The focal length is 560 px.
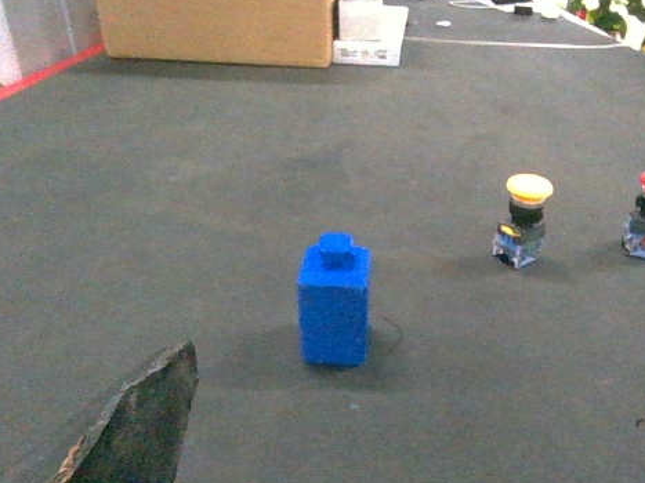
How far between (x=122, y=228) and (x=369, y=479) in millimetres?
382

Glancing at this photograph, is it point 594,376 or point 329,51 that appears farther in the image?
point 329,51

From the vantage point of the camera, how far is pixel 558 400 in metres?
0.364

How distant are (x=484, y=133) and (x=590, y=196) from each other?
0.789 ft

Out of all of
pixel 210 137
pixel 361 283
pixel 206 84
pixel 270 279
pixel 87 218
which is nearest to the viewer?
pixel 361 283

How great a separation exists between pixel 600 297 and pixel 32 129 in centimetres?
79.1

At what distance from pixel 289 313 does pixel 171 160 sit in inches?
14.62

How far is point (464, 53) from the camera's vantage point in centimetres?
131.8

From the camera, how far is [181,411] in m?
0.097

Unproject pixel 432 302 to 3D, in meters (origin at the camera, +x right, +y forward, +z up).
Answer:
(0.092, 0.458, -0.051)

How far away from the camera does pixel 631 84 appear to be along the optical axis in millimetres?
1084

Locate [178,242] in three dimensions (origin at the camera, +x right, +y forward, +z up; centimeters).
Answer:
(-13.8, 56.0, -0.1)

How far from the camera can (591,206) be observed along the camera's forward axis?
0.611 metres

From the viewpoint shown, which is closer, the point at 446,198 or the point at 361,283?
the point at 361,283

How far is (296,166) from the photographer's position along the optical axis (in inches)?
28.36

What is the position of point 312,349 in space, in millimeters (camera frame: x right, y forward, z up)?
(-6, 395, -77)

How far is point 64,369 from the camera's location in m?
0.410

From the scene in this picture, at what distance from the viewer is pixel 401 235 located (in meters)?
0.559

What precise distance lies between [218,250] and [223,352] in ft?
0.481

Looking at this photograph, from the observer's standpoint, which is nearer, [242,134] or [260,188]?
[260,188]

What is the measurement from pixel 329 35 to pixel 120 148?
535 millimetres

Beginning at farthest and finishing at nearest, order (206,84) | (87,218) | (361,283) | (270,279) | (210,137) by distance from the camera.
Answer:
(206,84)
(210,137)
(87,218)
(270,279)
(361,283)

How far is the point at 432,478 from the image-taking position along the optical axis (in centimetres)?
31.9
